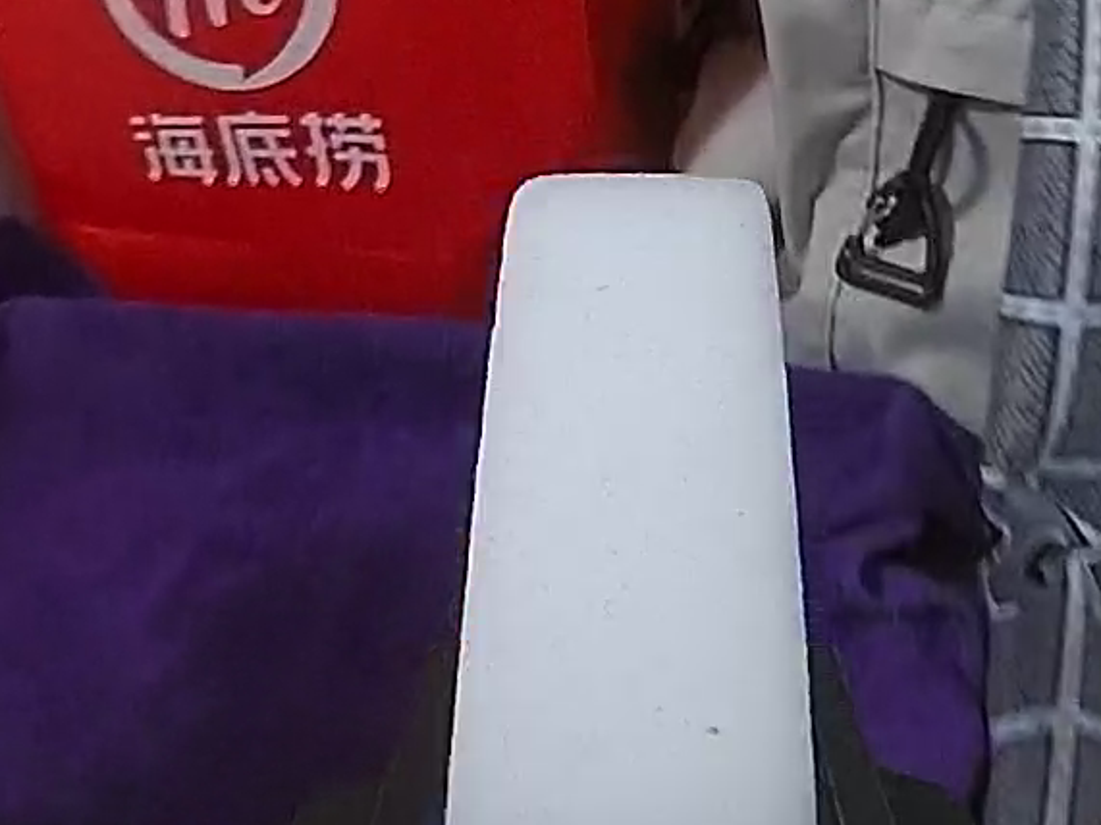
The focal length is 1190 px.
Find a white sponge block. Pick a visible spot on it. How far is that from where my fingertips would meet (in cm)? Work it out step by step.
Where the fingertips would meet: at (643, 706), depth ≈ 12.9 cm
White sponge block: at (635, 689), depth ≈ 9.2 cm
Ahead = object depth - fingertip depth = 9.2 - 12.9 = -3.7 cm
Right of the fingertips ≈ -0.1 cm
Down from the fingertips ≈ -1.2 cm
Straight-line distance = √(ahead² + right² + down²) = √((-3.7)² + (-0.1)² + (-1.2)²) = 3.9 cm
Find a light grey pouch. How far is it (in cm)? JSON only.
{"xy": [860, 10], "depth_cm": 32.1}
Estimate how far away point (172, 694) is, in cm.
31.2
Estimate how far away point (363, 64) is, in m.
0.338
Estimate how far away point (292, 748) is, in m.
0.299
